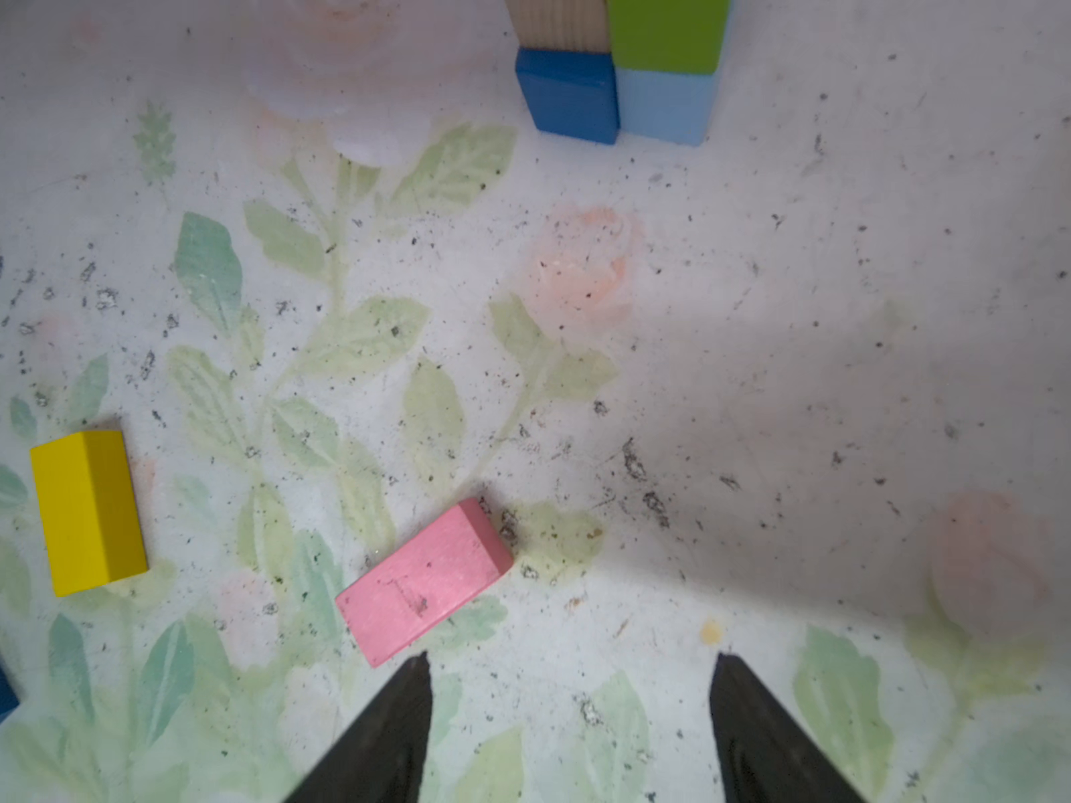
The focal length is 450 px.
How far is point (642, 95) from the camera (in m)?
0.140
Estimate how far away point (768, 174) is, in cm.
15.3
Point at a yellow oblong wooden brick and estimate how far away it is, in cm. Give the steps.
Pixel: (81, 464)
Opposite edges: (73, 434), (102, 584)
Size in pixels = sqrt((102 - 73)^2 + (584 - 434)^2) = 153 px
True size ≈ 5.9 cm
Distance = focal length * true size / size in pixels = 450 * 5.9 / 153 = 17.4 cm
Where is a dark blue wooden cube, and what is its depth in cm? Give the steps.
Pixel: (567, 81)
Opposite edges: (522, 93), (617, 100)
Size in pixels = sqrt((617 - 522)^2 + (100 - 93)^2) = 95 px
True size ≈ 3.1 cm
Distance = focal length * true size / size in pixels = 450 * 3.1 / 95 = 14.7 cm
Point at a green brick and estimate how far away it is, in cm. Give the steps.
Pixel: (666, 35)
Opposite edges: (611, 37), (722, 37)
Size in pixels = 722 - 611 = 111 px
True size ≈ 2.9 cm
Distance = focal length * true size / size in pixels = 450 * 2.9 / 111 = 11.8 cm
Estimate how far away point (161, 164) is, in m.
0.197
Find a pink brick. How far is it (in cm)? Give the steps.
Pixel: (447, 564)
Opposite edges: (353, 634), (493, 529)
Size in pixels = sqrt((493 - 353)^2 + (634 - 529)^2) = 175 px
True size ≈ 6.3 cm
Distance = focal length * true size / size in pixels = 450 * 6.3 / 175 = 16.2 cm
